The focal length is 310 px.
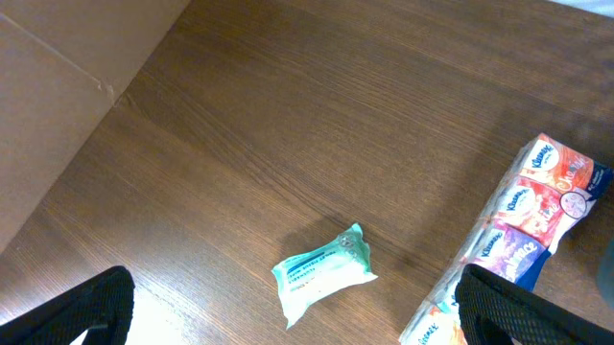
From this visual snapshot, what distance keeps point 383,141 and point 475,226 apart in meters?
0.151

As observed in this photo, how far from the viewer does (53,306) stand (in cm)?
6.7

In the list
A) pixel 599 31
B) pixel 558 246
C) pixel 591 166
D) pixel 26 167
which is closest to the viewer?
pixel 591 166

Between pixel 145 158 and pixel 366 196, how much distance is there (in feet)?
1.108

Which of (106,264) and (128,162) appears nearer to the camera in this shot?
(106,264)

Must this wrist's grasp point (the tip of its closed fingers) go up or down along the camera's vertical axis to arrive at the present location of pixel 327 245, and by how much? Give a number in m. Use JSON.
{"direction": "down", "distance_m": 0.050}

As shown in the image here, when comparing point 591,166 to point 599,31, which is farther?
point 599,31

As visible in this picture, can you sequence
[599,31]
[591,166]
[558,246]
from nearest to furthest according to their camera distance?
1. [591,166]
2. [558,246]
3. [599,31]

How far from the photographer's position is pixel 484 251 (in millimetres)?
303

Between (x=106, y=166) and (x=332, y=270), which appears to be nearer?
(x=332, y=270)

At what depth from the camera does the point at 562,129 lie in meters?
0.376

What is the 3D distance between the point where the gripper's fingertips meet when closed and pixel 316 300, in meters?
0.289

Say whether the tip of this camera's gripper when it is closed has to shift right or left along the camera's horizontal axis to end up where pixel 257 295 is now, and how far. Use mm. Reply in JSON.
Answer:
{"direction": "left", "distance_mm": 62}

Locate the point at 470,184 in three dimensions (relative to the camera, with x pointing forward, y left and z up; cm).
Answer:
(37.9, -19.9, -1.3)

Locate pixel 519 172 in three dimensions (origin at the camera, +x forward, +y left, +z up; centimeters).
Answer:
(32.2, -22.1, 0.1)

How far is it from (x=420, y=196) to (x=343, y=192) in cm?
9.5

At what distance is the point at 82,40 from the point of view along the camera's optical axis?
1.443ft

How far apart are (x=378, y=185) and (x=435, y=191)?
0.069m

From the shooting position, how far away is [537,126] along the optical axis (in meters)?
0.383

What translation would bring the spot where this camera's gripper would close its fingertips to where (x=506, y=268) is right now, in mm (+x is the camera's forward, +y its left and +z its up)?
(197, -188, -57)

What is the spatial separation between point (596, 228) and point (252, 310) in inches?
15.90

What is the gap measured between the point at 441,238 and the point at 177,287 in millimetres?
343

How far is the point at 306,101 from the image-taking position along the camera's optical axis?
1.489ft

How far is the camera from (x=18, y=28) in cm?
37.6

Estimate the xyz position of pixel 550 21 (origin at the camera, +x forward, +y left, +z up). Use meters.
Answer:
(0.419, -0.330, 0.207)

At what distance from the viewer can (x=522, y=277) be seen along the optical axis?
0.937 feet

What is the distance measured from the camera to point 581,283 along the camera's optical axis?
329mm
